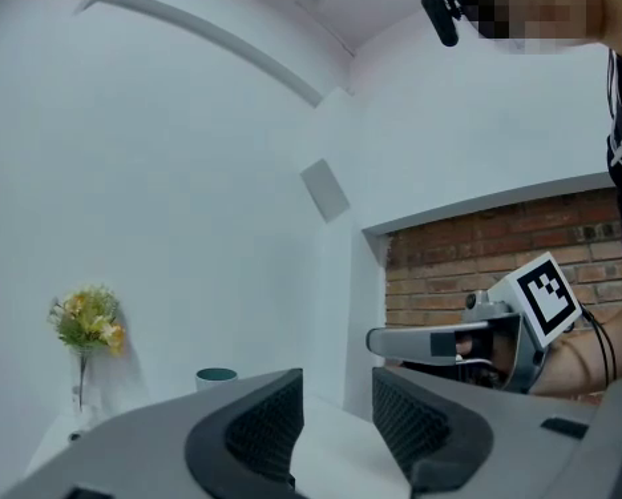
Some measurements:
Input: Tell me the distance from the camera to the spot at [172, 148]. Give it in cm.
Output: 51.9 cm
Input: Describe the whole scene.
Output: A gripper's dark, textured jaws reach over a white surface, with a cup and a vase of yellow and white flowers beyond them. On the right, a person's arm is beside another gripper-like device with a black-and-white square marker on it. Behind are plain white walls and a section of exposed brick.
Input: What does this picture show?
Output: It shows a gripper's view of a white surface with a cup and a vase of flowers, with a person and a second gripper-like device on the right.
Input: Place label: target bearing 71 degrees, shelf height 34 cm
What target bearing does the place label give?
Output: 71 degrees
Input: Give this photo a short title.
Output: Grippers at a white table
